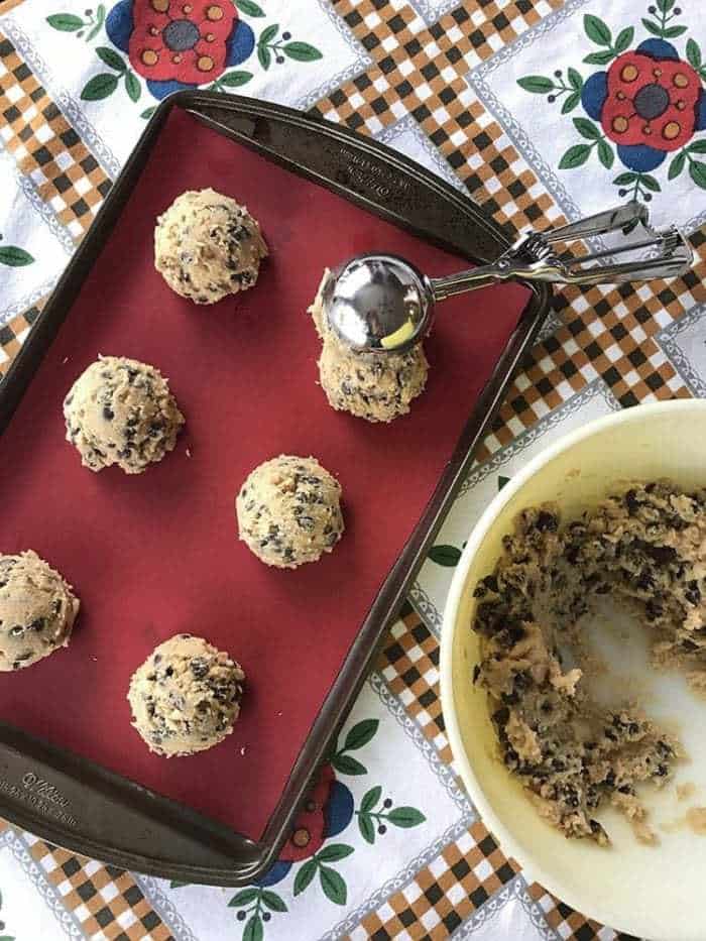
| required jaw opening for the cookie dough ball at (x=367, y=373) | 54 millimeters |
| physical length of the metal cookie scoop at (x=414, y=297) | 191 millimeters |
